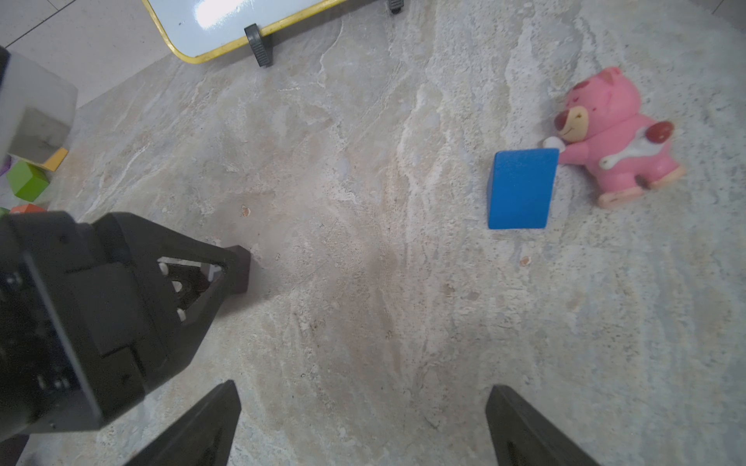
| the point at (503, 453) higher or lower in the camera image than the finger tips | lower |
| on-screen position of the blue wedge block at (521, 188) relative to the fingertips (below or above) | above |
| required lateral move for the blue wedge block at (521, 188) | right |
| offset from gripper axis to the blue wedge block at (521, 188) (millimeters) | 88 to the right, then 50 up |
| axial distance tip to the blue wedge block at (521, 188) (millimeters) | 82 |
